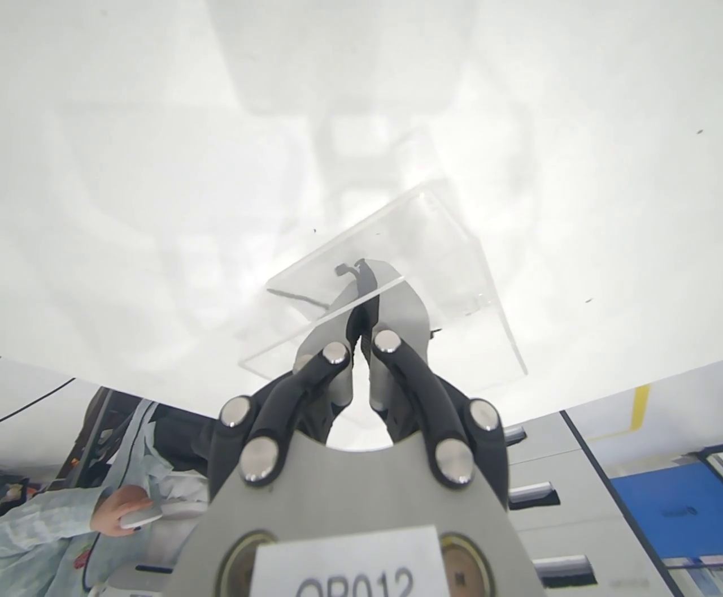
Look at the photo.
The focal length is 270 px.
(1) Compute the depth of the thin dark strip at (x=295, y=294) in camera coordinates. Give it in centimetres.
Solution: 13.1 cm.
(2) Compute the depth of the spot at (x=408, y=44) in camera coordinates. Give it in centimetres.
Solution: 7.3 cm.
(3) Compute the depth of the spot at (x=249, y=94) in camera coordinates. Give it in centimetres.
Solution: 7.7 cm.
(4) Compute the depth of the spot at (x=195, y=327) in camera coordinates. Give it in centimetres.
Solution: 14.0 cm.
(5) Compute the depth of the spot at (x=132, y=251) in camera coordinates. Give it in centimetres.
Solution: 10.7 cm.
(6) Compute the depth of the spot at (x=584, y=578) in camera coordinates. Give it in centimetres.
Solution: 55.4 cm.
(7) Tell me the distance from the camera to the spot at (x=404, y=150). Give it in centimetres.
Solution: 9.1 cm from the camera.
